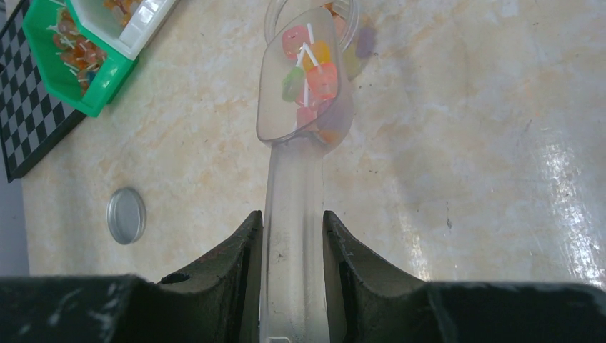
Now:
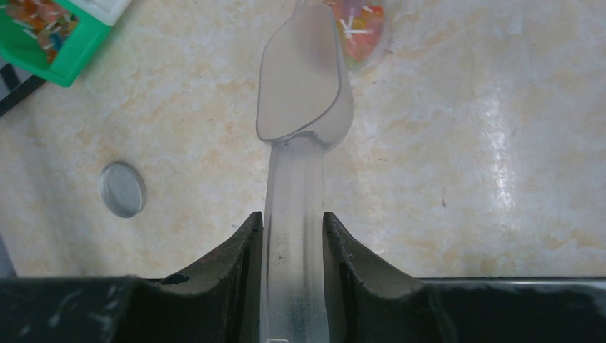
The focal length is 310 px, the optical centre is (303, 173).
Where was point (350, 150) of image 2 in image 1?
[337, 162]
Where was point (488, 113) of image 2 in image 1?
[491, 108]
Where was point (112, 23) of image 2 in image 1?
[133, 58]
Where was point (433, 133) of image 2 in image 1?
[428, 136]
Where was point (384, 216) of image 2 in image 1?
[377, 240]
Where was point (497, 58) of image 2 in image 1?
[494, 45]
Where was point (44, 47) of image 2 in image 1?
[79, 81]
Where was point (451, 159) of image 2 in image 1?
[453, 166]
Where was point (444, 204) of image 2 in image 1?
[450, 224]
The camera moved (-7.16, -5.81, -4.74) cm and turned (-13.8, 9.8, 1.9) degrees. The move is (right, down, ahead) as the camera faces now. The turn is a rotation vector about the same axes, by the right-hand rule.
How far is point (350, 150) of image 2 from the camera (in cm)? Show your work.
Same point in image 1: (337, 162)
Lens distortion: small
Without the rotation = (337, 162) rotated by (13.8, -9.8, -1.9) degrees = (282, 85)
Parallax in x = 282 − 350 = -68 px
Pixels from centre = 282 − 303 = -21 px
Depth = (focal length × move right − pixels from centre × move ahead) ÷ parallax = (310 × (-7.16) − (-21) × (-4.74)) ÷ (-68) = (-2219.6 − 99.54) ÷ (-68) = -2319.14 ÷ (-68) = 34.1 cm
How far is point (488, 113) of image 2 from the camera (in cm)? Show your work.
Same point in image 1: (491, 108)
Lens distortion: small
Without the rotation = (491, 108) rotated by (13.8, -9.8, -1.9) degrees = (433, 28)
Parallax in y = 28 − 113 = -85 px
Pixels from centre = 28 − 173 = -145 px
Depth = (focal length × move down − pixels from centre × move ahead) ÷ parallax = (310 × (-5.81) − (-145) × (-4.74)) ÷ (-85) = (-1801.1 − 687.3) ÷ (-85) = -2488.4 ÷ (-85) = 29.3 cm
